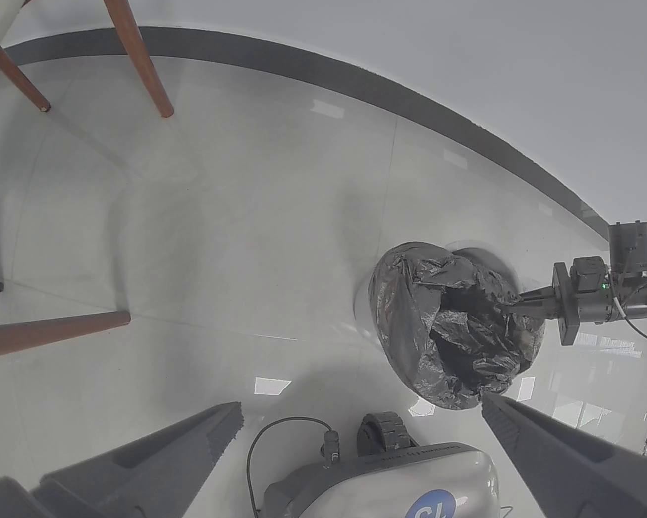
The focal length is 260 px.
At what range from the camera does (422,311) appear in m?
0.26

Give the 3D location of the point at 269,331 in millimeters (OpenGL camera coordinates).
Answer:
(-101, -134, -467)

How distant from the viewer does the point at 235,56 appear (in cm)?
44.6

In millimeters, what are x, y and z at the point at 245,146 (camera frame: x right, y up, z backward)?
(-155, 218, -477)

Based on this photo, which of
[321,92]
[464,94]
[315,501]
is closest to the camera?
[315,501]

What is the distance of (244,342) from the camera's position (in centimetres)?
45.5

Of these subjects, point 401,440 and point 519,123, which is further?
point 519,123

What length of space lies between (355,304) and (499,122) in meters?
0.52

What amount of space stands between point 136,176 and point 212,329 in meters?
0.33

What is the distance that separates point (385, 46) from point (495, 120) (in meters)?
0.30

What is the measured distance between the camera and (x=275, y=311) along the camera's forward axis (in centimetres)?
47.2

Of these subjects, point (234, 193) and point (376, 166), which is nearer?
point (234, 193)

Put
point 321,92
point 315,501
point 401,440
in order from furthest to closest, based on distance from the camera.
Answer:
point 321,92
point 401,440
point 315,501

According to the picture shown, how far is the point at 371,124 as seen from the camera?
1.757ft

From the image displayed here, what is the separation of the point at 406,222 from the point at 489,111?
314 millimetres

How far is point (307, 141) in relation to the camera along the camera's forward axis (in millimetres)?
504

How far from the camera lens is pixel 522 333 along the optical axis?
11.40 inches

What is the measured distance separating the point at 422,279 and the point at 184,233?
1.341ft

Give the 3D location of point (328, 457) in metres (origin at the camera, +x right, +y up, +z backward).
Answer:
(0.000, -0.312, -0.341)

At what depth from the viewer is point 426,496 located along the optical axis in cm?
26.3

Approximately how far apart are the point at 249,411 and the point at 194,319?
8.04 inches

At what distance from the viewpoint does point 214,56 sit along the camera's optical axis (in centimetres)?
44.8

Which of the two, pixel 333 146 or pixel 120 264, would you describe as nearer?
pixel 120 264
